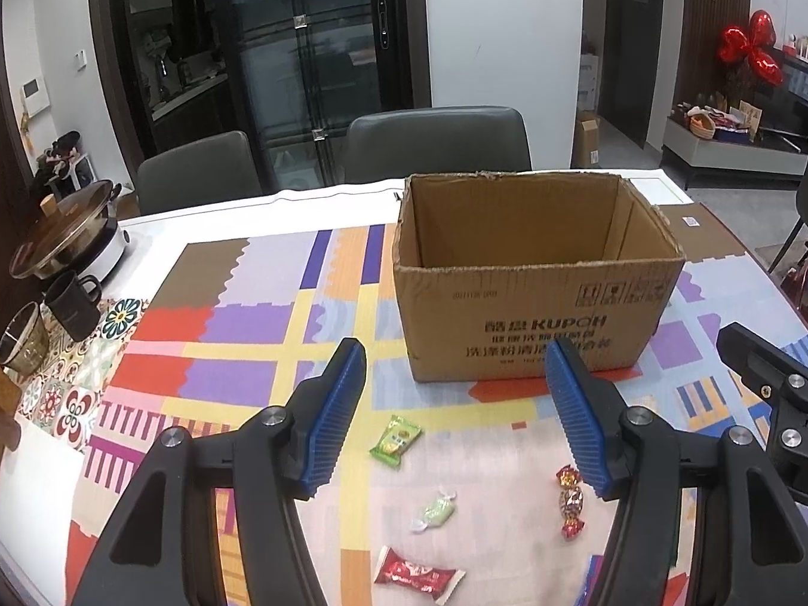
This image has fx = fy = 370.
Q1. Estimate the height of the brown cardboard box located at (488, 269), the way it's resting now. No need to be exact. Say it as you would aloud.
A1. one hundred fifty-four millimetres

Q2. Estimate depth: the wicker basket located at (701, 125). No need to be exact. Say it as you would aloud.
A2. one thousand eight hundred sixty-three millimetres

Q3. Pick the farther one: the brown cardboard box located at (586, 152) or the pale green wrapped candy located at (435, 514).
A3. the brown cardboard box

